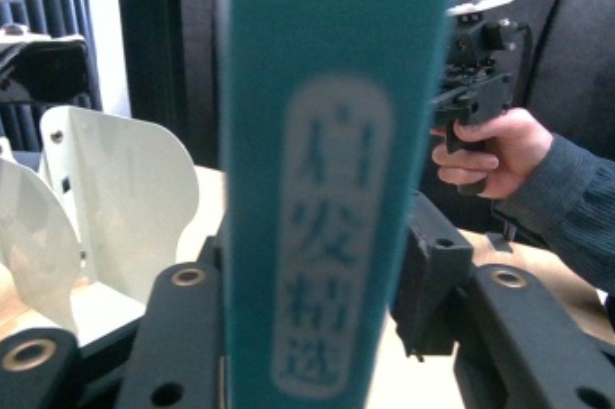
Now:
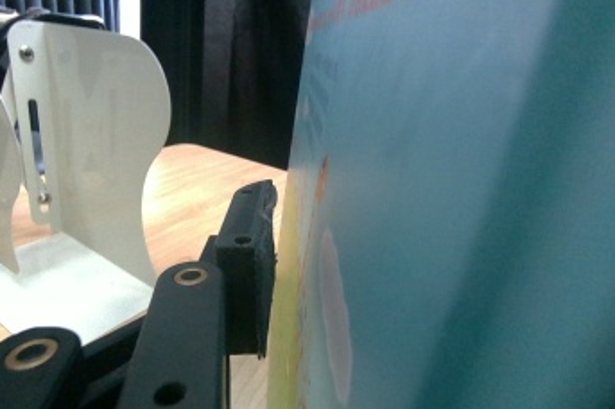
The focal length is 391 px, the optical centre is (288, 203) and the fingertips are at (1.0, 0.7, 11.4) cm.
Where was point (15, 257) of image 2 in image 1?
[73, 320]
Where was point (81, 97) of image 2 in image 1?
[104, 161]
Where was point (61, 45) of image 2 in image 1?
[85, 122]
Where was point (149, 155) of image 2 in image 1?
[177, 211]
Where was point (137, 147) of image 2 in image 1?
[159, 200]
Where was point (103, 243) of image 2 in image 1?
[139, 290]
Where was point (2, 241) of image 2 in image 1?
[60, 307]
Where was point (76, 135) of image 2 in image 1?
[102, 194]
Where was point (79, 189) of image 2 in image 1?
[110, 243]
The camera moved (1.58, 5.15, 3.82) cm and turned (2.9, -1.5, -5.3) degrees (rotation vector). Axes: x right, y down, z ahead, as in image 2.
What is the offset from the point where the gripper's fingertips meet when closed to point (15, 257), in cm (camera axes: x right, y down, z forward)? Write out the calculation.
Same point in image 1: (73, 320)
Lens distortion: small
Corrected for the turn = (73, 320) rotated by (-2.9, 1.5, 5.3) degrees = (72, 320)
Parallax in y = 320 − 257 = 63 px
Pixels from centre = 320 − 203 = 117 px
Depth = (focal length × move down − pixels from centre × move ahead) / parallax = (391 × 5.15 − 117 × 3.82) / 63 = (2013.65 − 446.94) / 63 = 1566.71 / 63 = 24.9 cm
Right of the camera ≈ -17.7 cm
Down from the camera ≈ 3.5 cm
Offset = (right, down, depth) − fingertips = (-17.7, 3.5, 24.9) − (1.0, 0.7, 11.4) = (-18.7, 2.8, 13.5) cm
Is that point where the fingertips would close? no
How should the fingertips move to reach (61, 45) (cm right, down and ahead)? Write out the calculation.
Same point in image 1: (85, 122)
Lens distortion: small
Corrected for the turn = (85, 122) rotated by (-2.9, 1.5, 5.3) degrees = (107, 126)
Parallax in y = 126 − 45 = 81 px
Pixels from centre = 126 − 203 = -77 px
Depth = (focal length × move down − pixels from centre × move ahead) / parallax = (391 × 5.15 − (-77) × 3.82) / 81 = (2013.65 − (-294.14)) / 81 = 2307.79 / 81 = 28.5 cm
Right of the camera ≈ -16.8 cm
Down from the camera ≈ -11.6 cm
Offset = (right, down, depth) − fingertips = (-16.8, -11.6, 28.5) − (1.0, 0.7, 11.4) = (-17.8, -12.3, 17.1) cm
Is that point where the fingertips would close? no
